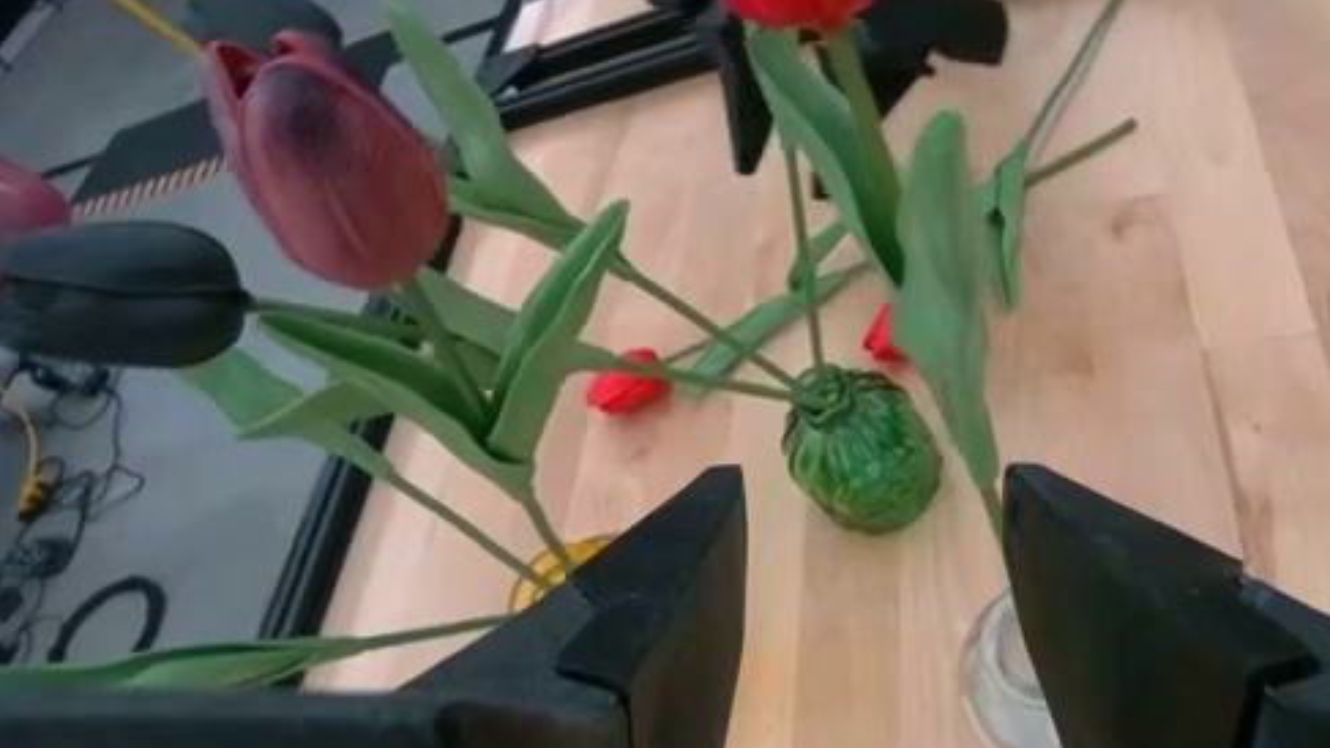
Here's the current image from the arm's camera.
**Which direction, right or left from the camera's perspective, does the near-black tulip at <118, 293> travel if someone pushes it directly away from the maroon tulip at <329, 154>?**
left

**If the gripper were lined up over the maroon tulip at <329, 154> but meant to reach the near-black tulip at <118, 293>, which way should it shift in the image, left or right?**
left

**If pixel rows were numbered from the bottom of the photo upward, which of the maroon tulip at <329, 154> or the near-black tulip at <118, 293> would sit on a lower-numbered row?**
the near-black tulip

